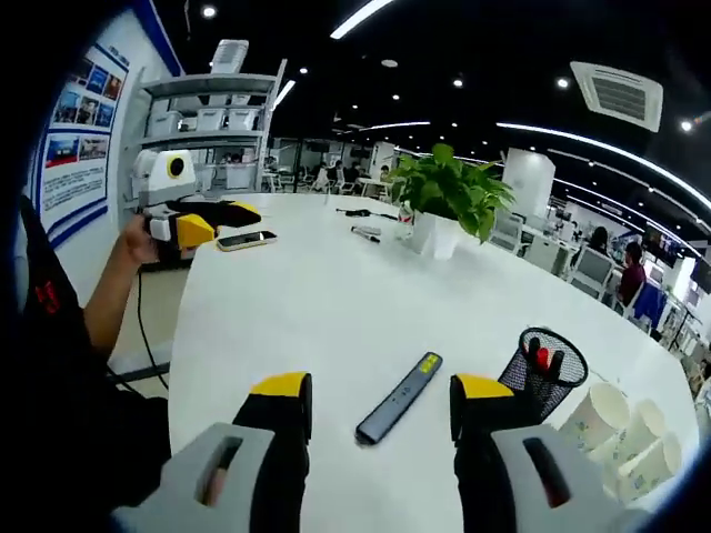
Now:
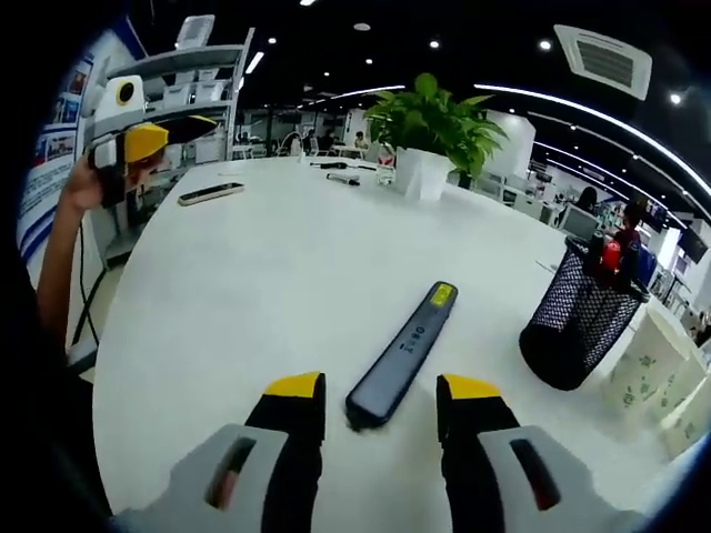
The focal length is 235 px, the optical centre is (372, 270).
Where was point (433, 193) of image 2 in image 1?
[446, 253]
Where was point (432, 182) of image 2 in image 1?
[445, 243]
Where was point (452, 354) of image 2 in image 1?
[428, 407]
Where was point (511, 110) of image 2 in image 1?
[532, 148]
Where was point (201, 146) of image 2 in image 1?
[232, 171]
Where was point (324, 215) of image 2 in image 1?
[348, 280]
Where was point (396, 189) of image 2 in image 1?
[412, 247]
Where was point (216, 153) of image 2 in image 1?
[246, 181]
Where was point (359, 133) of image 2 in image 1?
[384, 167]
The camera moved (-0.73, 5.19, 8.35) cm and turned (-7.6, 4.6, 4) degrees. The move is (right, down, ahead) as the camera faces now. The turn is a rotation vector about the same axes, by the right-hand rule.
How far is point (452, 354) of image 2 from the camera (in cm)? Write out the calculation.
In image 1: (428, 407)
Lens distortion: too large to triangulate
Depth by eye ≈ 15.3 cm
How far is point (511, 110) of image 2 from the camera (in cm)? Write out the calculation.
In image 1: (532, 148)
Lens distortion: too large to triangulate
Depth by eye ≈ 353.8 cm
